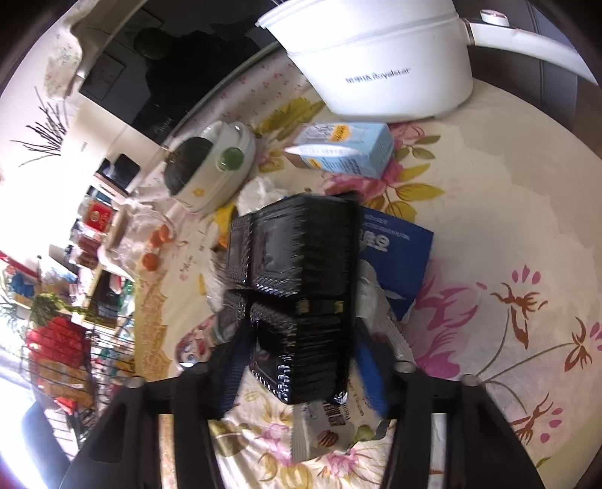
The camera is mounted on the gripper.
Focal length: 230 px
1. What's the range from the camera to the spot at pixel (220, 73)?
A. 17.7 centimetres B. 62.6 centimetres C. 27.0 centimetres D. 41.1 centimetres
C. 27.0 centimetres
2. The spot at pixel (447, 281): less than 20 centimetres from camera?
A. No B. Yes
B. Yes
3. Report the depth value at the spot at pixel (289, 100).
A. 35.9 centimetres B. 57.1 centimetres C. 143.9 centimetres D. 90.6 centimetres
A. 35.9 centimetres
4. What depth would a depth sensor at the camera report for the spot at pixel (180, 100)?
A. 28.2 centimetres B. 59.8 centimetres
A. 28.2 centimetres
